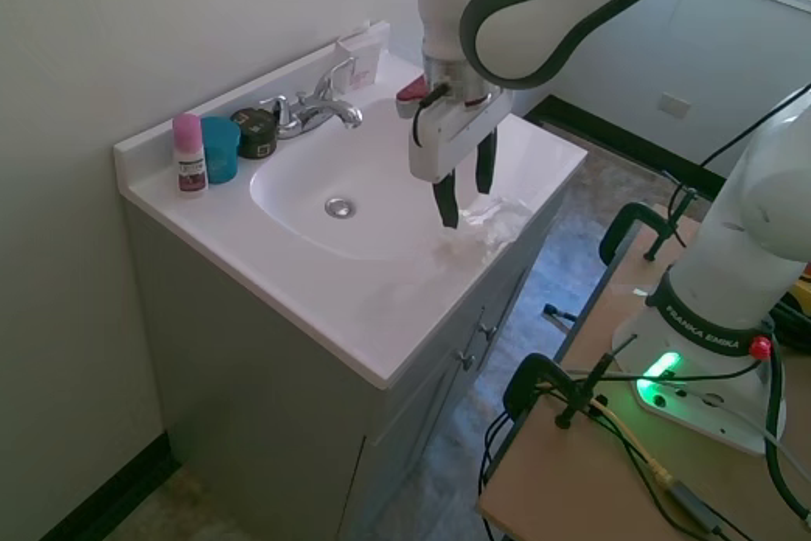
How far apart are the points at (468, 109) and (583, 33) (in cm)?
19.7
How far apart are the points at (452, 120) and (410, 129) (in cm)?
4.9
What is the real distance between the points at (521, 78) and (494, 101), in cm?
20.6
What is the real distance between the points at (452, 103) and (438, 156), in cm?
6.2
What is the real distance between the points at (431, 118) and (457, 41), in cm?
8.5
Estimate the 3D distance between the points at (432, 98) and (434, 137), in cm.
4.3
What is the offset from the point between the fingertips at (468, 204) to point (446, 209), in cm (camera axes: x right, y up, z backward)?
-3.5, -0.6, 4.7
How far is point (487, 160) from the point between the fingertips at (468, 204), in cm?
6.2
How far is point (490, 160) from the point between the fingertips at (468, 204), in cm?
6.4
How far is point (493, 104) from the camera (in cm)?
74.7
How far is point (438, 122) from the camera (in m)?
0.655
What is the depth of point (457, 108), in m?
0.678
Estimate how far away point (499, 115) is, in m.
0.768
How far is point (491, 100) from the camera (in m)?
0.746
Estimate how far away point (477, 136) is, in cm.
73.5
